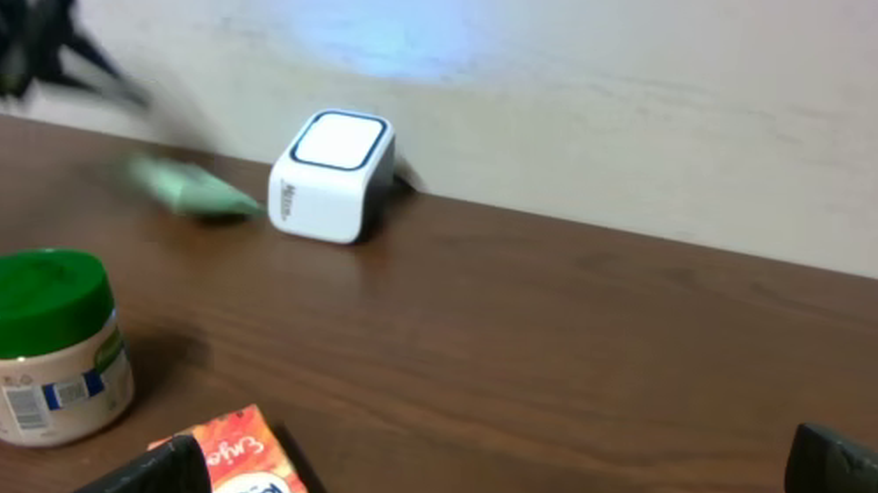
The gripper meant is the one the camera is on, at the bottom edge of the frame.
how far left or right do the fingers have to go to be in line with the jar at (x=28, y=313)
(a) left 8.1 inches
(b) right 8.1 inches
a
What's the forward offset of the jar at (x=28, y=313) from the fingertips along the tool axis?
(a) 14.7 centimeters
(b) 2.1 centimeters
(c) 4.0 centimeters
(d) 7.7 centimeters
a
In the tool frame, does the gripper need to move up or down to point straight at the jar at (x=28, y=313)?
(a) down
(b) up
a
